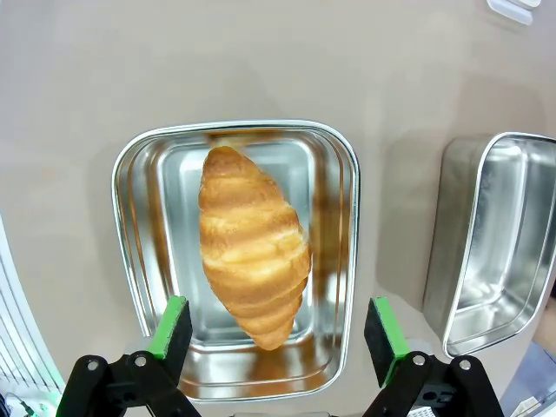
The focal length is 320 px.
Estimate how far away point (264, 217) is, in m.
0.178
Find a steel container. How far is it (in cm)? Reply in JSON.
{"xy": [125, 249], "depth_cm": 15.5}
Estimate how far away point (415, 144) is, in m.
0.215
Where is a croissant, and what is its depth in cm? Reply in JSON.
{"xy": [254, 246], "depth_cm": 17.5}
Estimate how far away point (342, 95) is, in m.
0.199
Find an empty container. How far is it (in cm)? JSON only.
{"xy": [486, 261], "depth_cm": 26.0}
